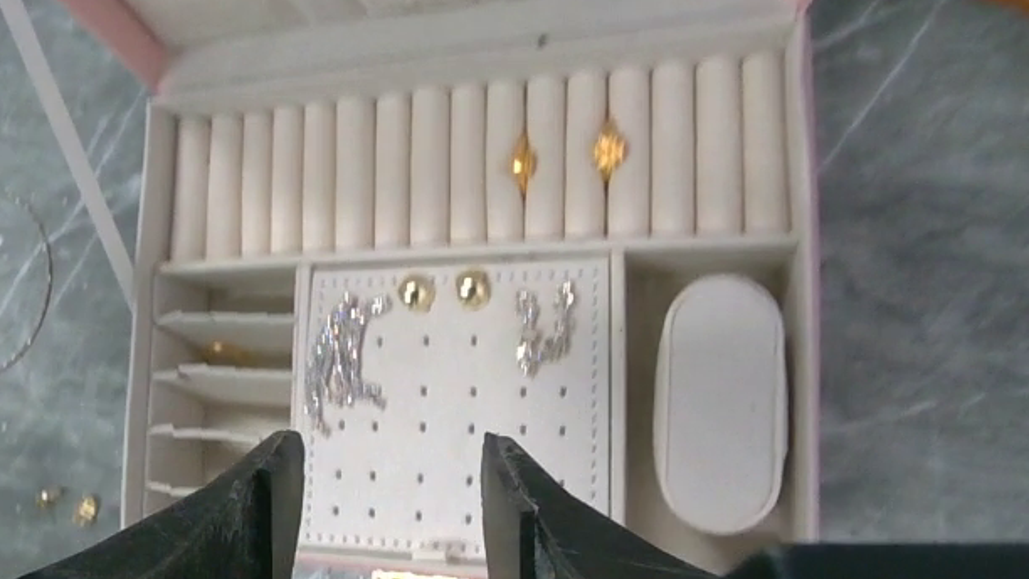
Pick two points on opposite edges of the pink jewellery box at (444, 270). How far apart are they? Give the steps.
Actual size ≈ 22.8 cm
Edge pixels: (116, 270), (817, 270)
Size in the image = 817 − 116 = 701 px
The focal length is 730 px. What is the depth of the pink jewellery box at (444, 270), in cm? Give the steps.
Distance from the camera = focal length × actual size / size in the image = 730 × 22.8 / 701 = 23.7 cm
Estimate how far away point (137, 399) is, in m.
0.265
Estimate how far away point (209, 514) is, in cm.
10.0
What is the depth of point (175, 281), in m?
0.280
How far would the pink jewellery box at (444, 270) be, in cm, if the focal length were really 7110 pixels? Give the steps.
Distance from the camera = focal length × actual size / size in the image = 7110 × 22.8 / 701 = 231.3 cm
